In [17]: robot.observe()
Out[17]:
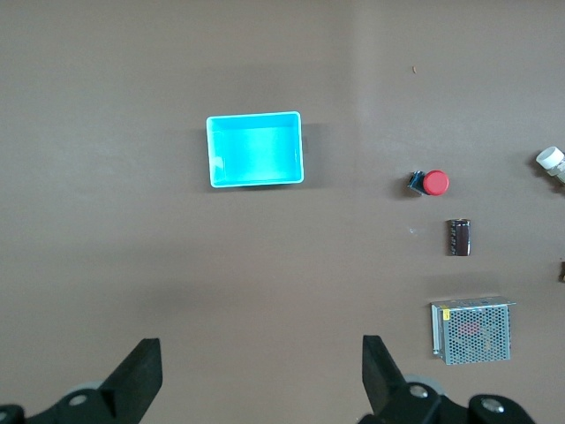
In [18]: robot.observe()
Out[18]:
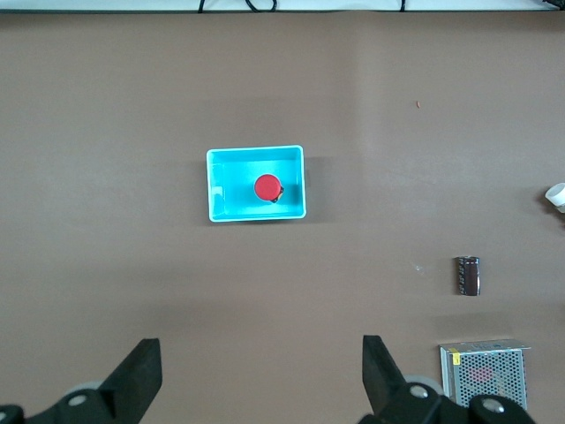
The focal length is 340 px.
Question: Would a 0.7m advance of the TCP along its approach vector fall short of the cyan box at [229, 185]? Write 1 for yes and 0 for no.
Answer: 0

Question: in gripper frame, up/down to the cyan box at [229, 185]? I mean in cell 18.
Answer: Up: 0.076m.

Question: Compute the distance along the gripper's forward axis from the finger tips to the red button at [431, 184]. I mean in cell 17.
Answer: Approx. 0.360m.

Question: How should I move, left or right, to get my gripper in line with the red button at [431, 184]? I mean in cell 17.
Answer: Right.

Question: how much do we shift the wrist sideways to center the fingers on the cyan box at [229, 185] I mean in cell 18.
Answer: Left: 0.084m.

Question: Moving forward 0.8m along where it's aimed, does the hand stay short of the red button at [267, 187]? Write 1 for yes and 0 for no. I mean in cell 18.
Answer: 0

